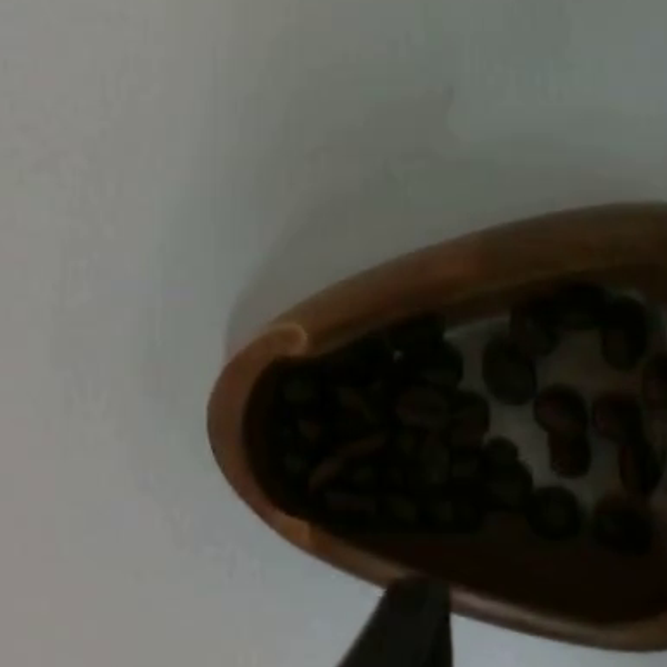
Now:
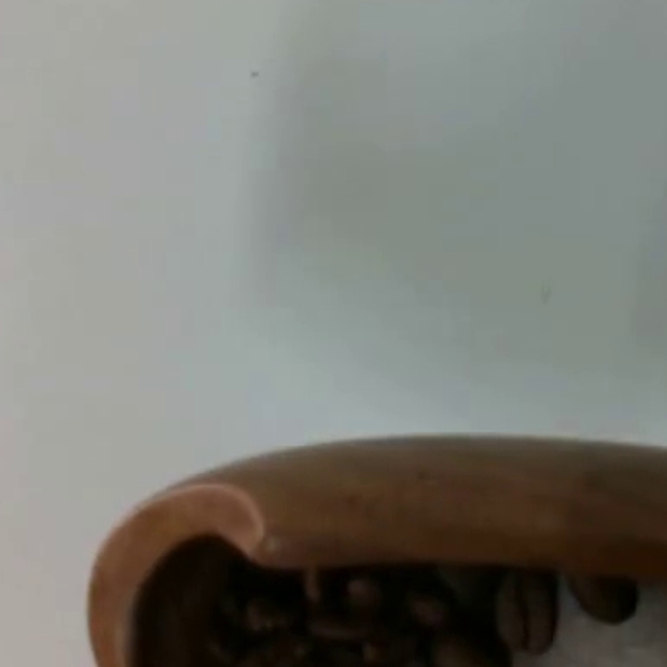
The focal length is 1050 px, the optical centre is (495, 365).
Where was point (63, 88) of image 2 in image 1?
out of view
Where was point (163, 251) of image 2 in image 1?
[16, 60]
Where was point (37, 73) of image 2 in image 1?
out of view
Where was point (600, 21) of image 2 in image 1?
out of view
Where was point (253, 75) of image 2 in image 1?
out of view
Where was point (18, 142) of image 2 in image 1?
out of view
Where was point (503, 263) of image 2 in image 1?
[396, 62]
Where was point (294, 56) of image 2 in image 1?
out of view
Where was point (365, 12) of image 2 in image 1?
out of view
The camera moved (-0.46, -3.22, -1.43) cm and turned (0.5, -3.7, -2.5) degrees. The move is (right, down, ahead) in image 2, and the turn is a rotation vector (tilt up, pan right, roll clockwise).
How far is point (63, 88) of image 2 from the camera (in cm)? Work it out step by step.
Same point in image 1: out of view, so can't triangulate
Estimated depth ≈ 19.5 cm
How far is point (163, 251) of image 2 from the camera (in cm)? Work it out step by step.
Same point in image 1: (16, 60)
Lens distortion: small
Without the rotation = (16, 60) rotated by (-0.5, 3.7, 2.5) degrees = (110, 59)
Parallax in y = 59 - 251 = -192 px
Pixels from centre = 59 - 365 = -306 px
Depth = (focal length · move down - pixels from centre · move ahead) / parallax = (1050 · (-3.22) - (-306) · (-1.43)) / (-192) = (-3381 - 437.58) / (-192) = -3818.58 / (-192) = 19.9 cm
